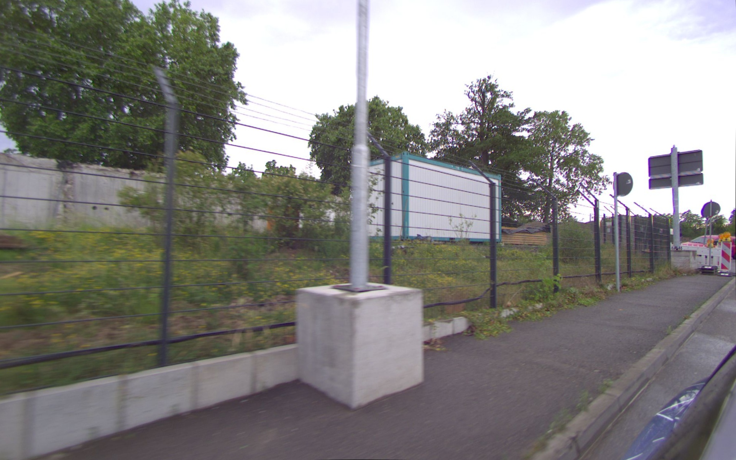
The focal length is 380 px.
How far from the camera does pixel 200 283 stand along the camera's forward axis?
5266 mm

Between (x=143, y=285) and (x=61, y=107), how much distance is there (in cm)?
244

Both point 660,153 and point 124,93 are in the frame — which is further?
point 660,153

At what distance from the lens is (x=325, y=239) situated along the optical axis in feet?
27.9

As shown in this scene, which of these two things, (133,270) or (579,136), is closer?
(133,270)

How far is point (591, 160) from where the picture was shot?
61.8 meters

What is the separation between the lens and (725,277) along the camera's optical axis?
1255 centimetres

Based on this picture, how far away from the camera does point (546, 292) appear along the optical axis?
24.2 feet

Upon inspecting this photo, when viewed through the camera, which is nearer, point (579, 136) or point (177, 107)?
point (177, 107)

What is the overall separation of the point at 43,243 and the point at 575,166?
220ft

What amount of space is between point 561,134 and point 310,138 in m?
61.7

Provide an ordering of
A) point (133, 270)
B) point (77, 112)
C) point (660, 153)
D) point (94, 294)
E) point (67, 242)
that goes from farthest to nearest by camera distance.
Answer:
1. point (660, 153)
2. point (67, 242)
3. point (133, 270)
4. point (94, 294)
5. point (77, 112)

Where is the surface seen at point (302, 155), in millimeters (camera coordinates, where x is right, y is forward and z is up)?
(-620, 3873, 682)

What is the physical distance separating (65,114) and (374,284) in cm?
579

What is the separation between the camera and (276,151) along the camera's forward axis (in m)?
3.69

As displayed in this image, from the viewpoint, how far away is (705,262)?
53.6ft

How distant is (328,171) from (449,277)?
5089cm

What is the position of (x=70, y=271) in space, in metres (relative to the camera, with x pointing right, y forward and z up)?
(-3.35, 4.36, -0.50)

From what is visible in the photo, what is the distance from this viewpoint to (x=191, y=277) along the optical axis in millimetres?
4962

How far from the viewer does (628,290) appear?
30.7 ft

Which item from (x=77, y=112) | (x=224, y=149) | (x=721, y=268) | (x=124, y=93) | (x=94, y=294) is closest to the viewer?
(x=77, y=112)

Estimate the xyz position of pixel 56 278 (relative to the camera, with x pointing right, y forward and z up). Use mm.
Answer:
(-3396, 4219, -564)

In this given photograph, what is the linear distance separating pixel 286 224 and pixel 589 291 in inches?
273
